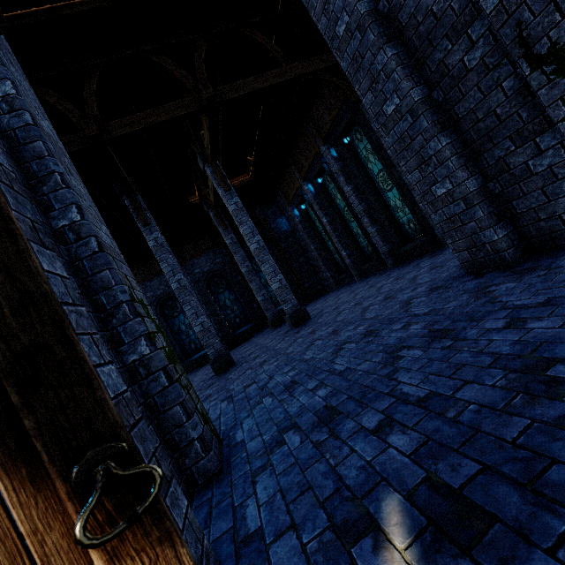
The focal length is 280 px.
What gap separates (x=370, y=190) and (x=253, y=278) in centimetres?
668

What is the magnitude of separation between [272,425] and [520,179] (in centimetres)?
428

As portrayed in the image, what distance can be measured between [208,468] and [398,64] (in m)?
5.54

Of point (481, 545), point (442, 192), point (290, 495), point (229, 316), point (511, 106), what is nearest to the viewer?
point (481, 545)

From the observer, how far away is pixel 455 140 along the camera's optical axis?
397 centimetres

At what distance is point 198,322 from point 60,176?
6960 mm

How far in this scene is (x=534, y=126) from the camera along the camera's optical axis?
3215mm

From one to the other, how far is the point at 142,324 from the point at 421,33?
5.04 m

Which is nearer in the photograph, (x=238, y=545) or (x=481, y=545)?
(x=481, y=545)

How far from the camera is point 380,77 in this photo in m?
4.27

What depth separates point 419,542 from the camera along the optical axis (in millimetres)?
1195

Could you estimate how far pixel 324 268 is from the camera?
679 inches

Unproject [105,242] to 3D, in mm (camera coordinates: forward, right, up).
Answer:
(3082, -1931, 438)

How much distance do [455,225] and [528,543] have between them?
13.8 feet

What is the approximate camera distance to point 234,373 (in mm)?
7750

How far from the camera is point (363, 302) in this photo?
7531mm

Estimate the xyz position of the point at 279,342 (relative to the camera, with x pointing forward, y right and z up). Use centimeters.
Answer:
(870, -10, -186)

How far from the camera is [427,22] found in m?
3.64

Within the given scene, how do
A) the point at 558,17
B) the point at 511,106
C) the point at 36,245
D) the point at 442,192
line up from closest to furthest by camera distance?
the point at 36,245, the point at 558,17, the point at 511,106, the point at 442,192

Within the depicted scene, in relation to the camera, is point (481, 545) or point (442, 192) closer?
point (481, 545)

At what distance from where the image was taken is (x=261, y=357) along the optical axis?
26.1ft

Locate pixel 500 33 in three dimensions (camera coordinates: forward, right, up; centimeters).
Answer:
(288, 223, 253)

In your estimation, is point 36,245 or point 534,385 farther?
point 534,385
